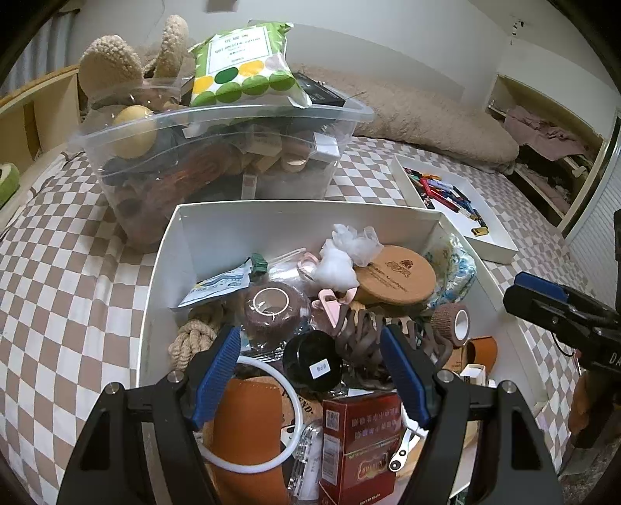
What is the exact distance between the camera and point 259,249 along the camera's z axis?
0.803 feet

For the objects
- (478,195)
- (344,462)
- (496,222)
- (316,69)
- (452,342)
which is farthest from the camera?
(316,69)

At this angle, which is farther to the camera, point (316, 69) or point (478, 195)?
point (316, 69)

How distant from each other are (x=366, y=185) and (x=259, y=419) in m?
0.483

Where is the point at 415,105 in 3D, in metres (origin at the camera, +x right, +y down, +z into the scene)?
(0.398, -0.597, 0.668)

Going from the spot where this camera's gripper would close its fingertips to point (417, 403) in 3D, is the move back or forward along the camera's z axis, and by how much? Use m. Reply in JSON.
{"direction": "back", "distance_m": 0.067}

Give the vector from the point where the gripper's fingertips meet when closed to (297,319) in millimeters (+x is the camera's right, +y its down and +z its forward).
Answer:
(-8, 6, 51)

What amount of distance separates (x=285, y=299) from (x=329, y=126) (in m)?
0.234

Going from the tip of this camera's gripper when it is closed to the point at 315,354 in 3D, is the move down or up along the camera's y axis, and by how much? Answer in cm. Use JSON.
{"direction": "down", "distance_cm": 2.9}

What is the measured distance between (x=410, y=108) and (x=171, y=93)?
0.810 m

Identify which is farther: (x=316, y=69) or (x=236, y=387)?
(x=316, y=69)

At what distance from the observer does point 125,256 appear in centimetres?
27.0

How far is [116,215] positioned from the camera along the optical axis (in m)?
0.231

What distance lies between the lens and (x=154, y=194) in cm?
22.9

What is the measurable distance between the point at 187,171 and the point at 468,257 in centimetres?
31.4

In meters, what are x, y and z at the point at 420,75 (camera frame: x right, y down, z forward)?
(0.547, -0.935, 0.787)

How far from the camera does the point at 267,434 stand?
11.3 centimetres

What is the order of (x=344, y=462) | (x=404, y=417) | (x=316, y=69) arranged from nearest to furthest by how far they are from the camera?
(x=344, y=462) → (x=404, y=417) → (x=316, y=69)

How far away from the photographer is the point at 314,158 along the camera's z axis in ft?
0.972

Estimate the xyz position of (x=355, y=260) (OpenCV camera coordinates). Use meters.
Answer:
(0.045, -0.005, 0.225)

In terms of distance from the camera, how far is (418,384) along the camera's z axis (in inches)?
2.68

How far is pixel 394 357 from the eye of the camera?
0.090 meters

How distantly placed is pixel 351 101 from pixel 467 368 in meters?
0.354

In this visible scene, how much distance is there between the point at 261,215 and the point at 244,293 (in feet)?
0.250

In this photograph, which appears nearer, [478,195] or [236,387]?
[236,387]

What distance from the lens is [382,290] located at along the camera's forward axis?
0.727ft

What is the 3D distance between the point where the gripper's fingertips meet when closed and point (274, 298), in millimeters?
66
